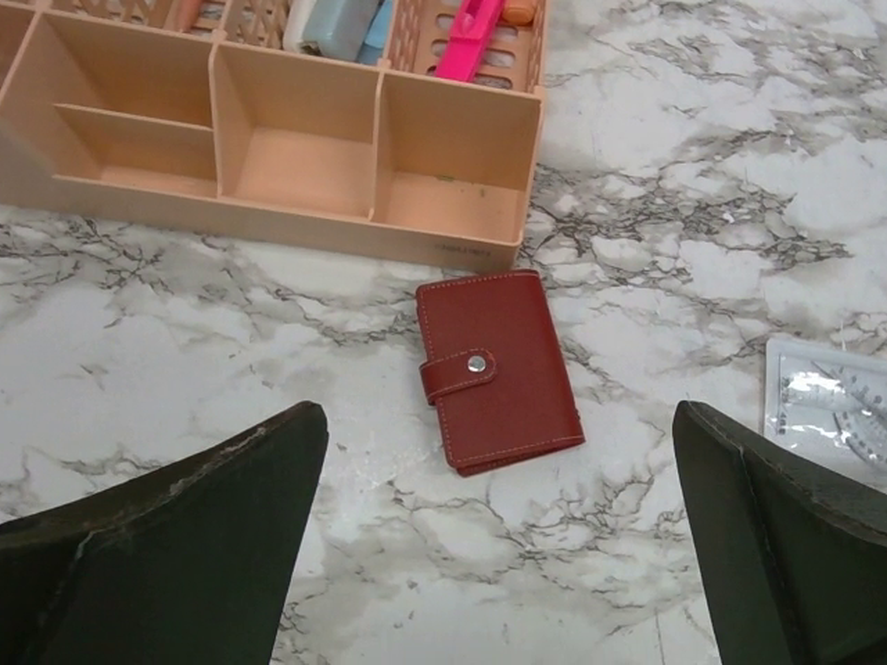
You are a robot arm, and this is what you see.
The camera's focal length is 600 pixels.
1. As a diptych made by cutting this image in two, which panel shows the part of the peach desk organiser at pixel [204, 132], left or right?
left
2. Suppose the arm on whichever side of the frame is closer handles the peach desk organiser at pixel [204, 132]. Is that the left-side arm?
yes
